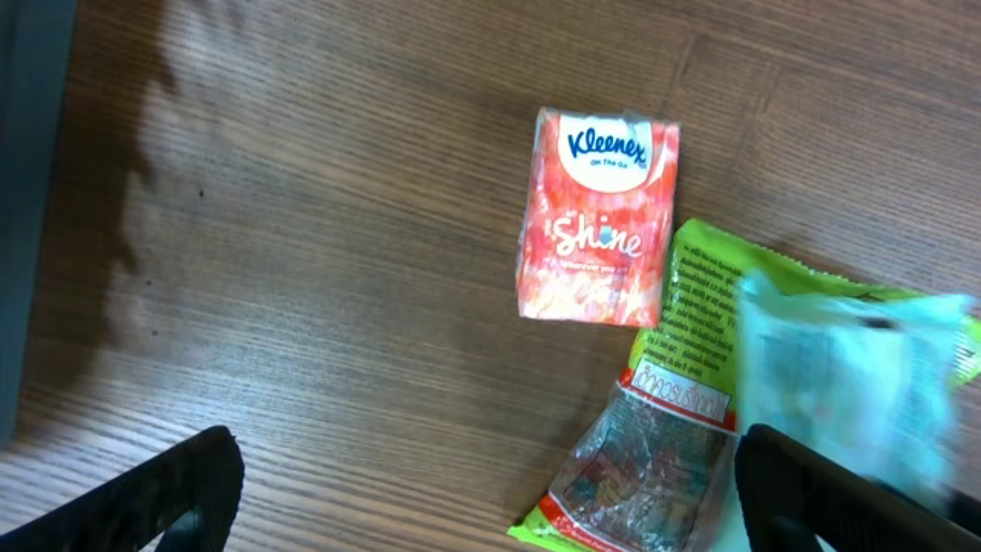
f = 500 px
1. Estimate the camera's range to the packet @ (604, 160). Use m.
Depth: 0.17 meters.
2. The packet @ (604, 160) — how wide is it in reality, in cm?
Looks like 5 centimeters.
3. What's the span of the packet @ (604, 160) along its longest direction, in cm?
Around 7 centimeters, longest side.
